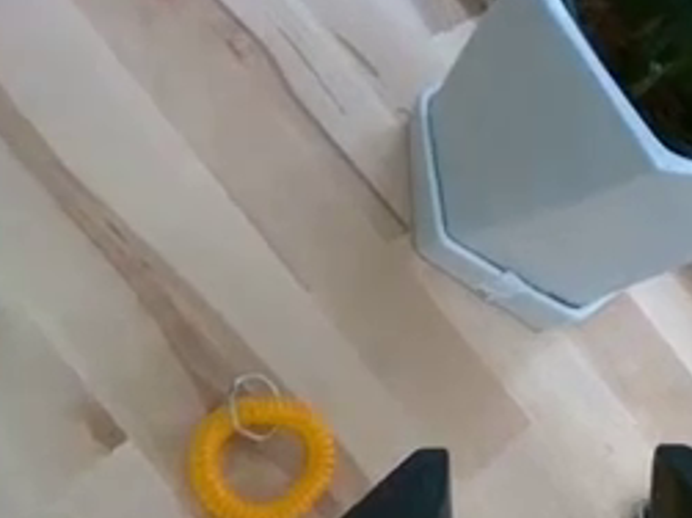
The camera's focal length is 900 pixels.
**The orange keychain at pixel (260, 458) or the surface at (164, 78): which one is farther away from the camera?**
surface at (164, 78)

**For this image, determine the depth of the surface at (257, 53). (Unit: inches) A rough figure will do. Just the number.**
16

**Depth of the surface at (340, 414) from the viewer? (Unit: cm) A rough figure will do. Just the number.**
35

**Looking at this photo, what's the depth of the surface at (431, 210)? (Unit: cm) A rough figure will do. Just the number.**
37

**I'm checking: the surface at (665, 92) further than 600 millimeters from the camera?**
No.

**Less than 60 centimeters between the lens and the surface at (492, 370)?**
Yes.

